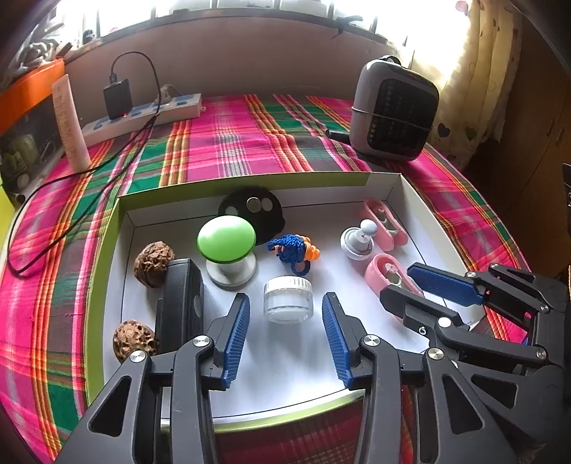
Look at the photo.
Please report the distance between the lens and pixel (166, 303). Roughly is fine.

0.10 metres

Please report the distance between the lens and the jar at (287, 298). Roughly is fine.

0.11 metres

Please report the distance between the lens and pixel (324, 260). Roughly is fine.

0.15 metres

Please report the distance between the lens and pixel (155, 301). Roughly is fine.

0.12 metres

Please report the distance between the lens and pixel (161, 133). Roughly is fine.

0.25 metres

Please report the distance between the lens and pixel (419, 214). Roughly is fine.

0.16 metres

